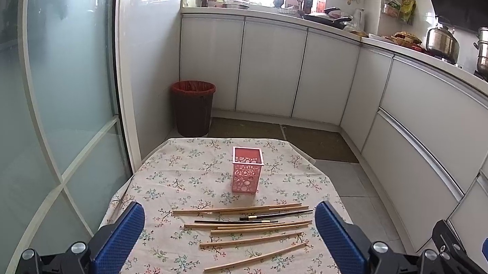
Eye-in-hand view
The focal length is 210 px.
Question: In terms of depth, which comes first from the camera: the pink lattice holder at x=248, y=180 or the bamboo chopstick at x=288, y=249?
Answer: The bamboo chopstick.

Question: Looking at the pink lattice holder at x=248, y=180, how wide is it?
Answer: About 69 mm.

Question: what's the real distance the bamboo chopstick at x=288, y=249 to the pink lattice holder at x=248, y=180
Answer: About 206 mm.

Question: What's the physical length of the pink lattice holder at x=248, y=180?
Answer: About 123 mm.

